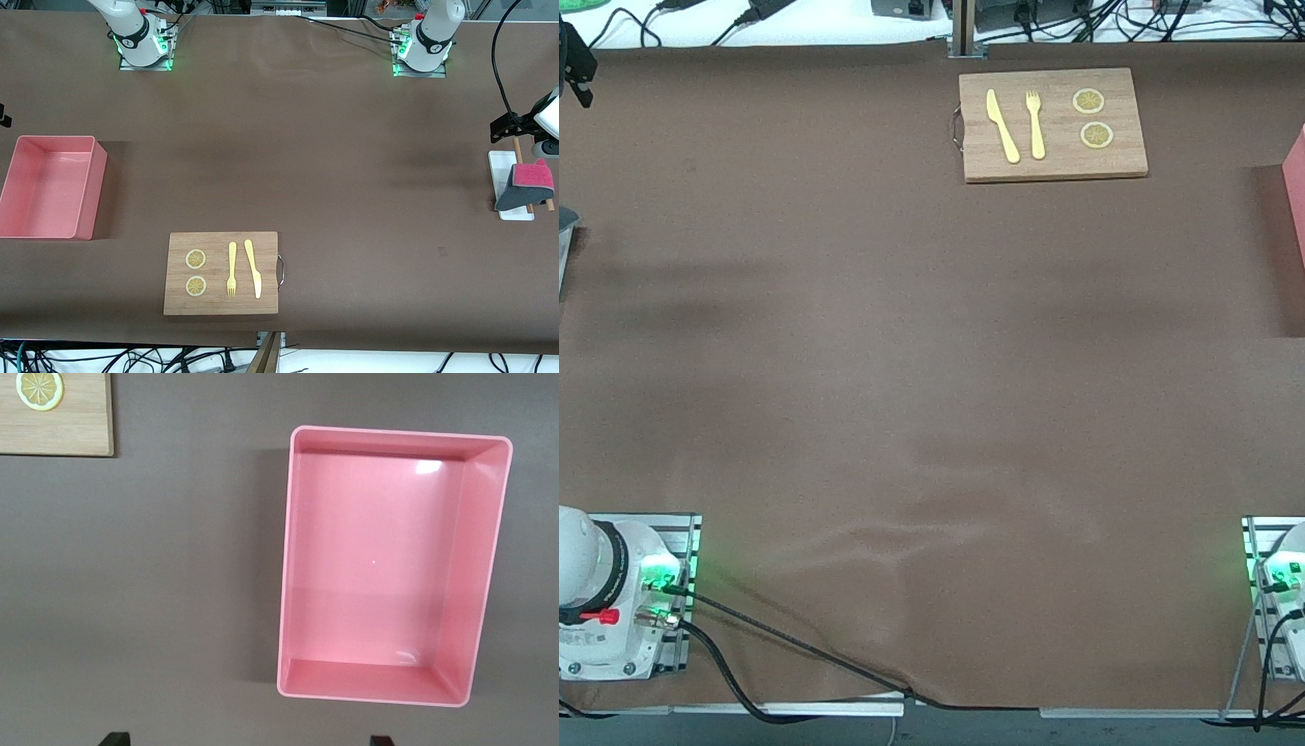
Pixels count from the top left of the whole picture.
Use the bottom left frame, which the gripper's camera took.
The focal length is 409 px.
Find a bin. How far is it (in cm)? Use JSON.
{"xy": [393, 577], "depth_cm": 57.3}
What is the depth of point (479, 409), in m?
0.518
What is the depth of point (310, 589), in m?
0.580
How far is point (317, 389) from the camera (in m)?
0.521
